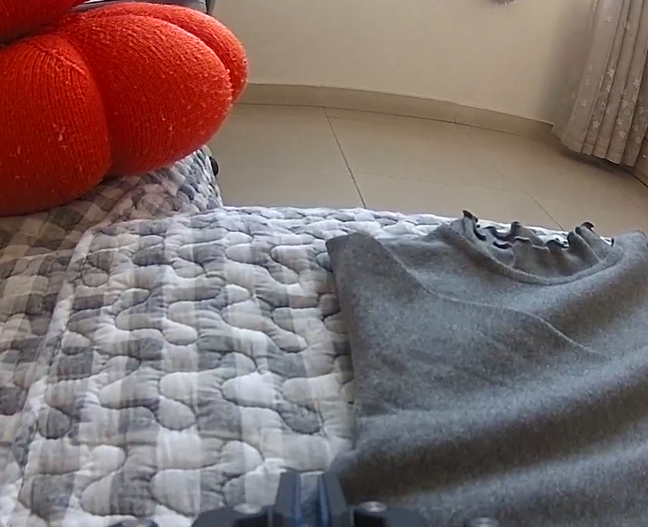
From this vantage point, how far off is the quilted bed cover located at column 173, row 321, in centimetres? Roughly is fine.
about 22 cm
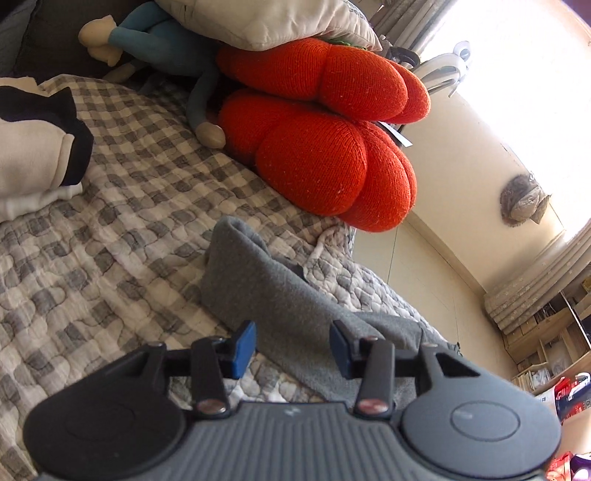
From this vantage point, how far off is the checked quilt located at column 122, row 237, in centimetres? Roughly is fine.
about 19 cm
